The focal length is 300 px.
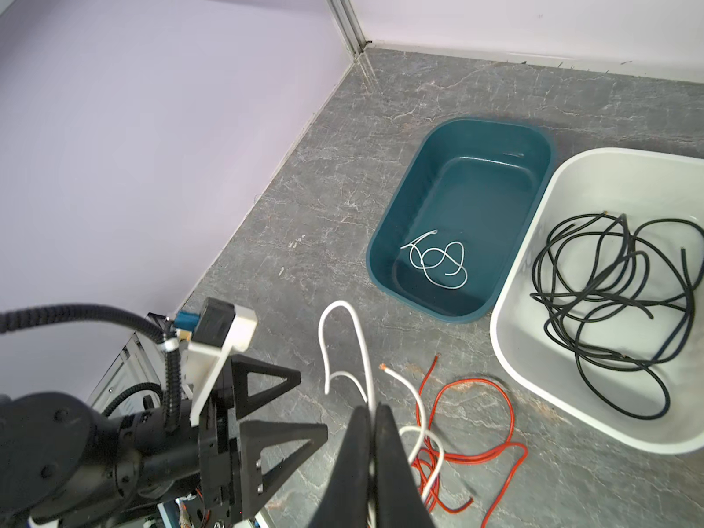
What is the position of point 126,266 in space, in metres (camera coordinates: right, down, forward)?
(-0.412, 0.003, 0.570)

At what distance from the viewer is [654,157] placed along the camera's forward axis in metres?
0.26

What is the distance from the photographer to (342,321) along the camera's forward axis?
0.43m

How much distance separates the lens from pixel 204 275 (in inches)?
24.43

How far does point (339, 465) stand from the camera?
0.07 m

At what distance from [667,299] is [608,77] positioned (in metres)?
0.29

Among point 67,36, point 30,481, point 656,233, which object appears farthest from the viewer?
point 67,36

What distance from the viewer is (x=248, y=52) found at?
1.819ft

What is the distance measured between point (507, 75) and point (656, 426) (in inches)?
18.13

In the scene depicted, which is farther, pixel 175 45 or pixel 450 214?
pixel 175 45

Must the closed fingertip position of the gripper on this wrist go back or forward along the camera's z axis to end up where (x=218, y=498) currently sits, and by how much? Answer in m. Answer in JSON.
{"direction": "forward", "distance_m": 0.149}

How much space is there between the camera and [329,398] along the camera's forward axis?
404 millimetres

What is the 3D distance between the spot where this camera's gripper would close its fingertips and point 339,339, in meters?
0.34

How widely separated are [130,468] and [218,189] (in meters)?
0.49

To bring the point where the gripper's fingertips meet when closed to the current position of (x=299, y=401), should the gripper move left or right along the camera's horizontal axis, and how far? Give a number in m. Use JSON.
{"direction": "left", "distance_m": 0.076}

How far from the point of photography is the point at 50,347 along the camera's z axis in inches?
22.05

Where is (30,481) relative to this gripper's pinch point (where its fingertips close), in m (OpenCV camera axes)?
(-0.175, 0.061, 0.076)

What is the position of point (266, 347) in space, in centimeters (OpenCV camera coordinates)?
(-13.3, 12.3, 48.2)

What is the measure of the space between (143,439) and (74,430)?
71mm

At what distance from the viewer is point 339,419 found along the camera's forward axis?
38.8 centimetres

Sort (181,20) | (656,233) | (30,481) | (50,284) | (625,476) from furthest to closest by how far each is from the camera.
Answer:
(50,284) > (181,20) > (656,233) > (625,476) > (30,481)

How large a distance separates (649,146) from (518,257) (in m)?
0.22

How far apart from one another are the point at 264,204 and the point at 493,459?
1.758 feet

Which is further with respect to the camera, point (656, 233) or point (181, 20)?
point (181, 20)

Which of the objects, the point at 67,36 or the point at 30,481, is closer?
the point at 30,481

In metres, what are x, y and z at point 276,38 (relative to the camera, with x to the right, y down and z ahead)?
(-0.146, -0.414, 0.575)

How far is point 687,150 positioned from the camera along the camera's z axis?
1.001ft
